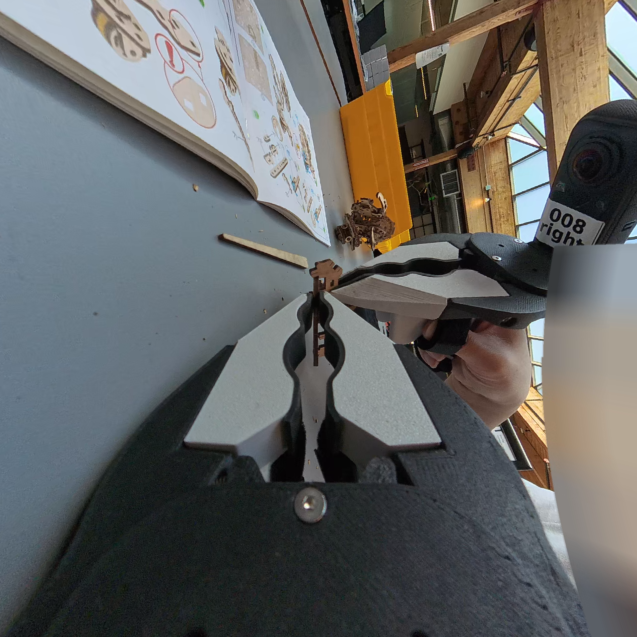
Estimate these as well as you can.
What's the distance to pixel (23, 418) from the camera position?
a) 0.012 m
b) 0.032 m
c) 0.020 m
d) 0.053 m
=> d
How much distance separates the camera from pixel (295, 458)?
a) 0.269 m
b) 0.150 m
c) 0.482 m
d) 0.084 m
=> b
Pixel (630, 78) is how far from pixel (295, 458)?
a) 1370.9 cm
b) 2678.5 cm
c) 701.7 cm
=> c
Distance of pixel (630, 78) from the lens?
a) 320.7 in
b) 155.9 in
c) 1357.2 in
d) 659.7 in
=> b
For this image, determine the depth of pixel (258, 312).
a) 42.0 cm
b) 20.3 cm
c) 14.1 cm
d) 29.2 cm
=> c
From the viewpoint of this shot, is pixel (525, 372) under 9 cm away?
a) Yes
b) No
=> b
